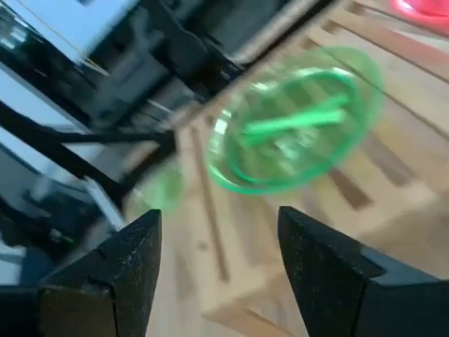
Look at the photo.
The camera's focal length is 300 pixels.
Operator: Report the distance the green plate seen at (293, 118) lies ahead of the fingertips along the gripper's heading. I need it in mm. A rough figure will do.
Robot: I'd say 176 millimeters.
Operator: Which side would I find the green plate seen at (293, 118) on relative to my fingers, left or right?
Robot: I'm going with right.
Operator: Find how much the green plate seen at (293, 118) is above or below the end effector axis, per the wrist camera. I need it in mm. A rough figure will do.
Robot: Nudge it 3 millimeters up.
